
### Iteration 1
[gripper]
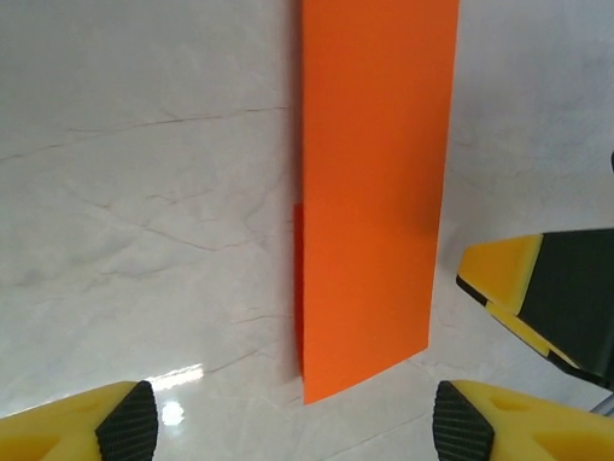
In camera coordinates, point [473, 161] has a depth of 30.1 cm.
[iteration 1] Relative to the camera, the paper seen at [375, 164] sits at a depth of 22.5 cm.
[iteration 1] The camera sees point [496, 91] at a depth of 31.0 cm.

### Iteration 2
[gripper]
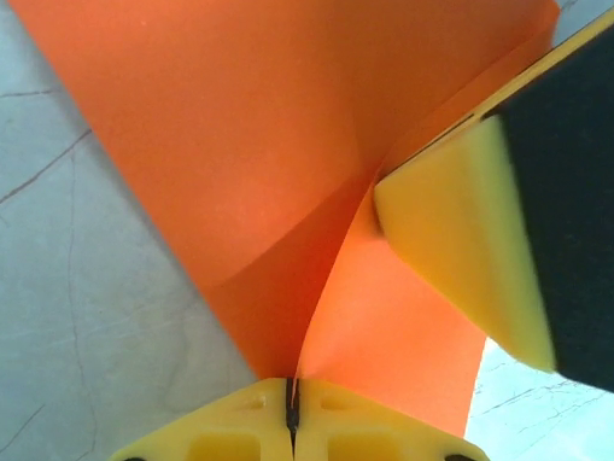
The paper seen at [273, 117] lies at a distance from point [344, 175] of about 1.8 cm.
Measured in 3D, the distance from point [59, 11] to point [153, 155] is 2.4 cm.
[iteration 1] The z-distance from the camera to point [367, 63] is 21.0 cm.

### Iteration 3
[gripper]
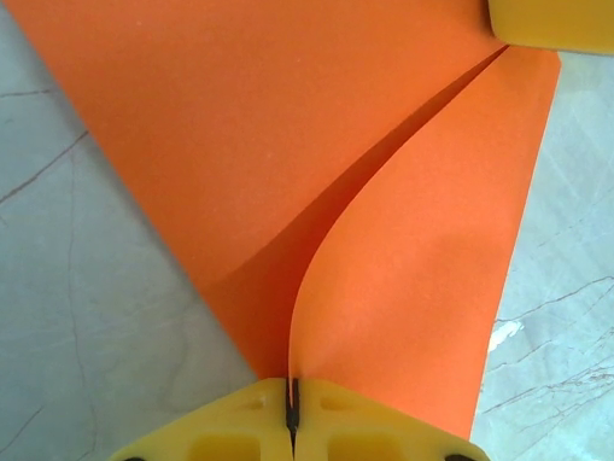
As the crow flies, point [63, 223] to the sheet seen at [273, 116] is 3.8 cm.
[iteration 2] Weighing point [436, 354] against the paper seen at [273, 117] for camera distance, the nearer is the paper seen at [273, 117].
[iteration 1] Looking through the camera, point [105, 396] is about 8.1 cm away.
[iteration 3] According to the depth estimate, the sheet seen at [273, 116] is 8.1 cm from the camera.
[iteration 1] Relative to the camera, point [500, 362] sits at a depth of 36.1 cm.
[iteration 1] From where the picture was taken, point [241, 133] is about 18.6 cm away.
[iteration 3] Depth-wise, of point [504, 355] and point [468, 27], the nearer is point [468, 27].
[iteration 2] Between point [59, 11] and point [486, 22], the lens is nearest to point [59, 11].
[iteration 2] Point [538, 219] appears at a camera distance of 5.6 cm.
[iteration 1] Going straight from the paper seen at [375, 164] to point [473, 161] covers 10.5 cm.
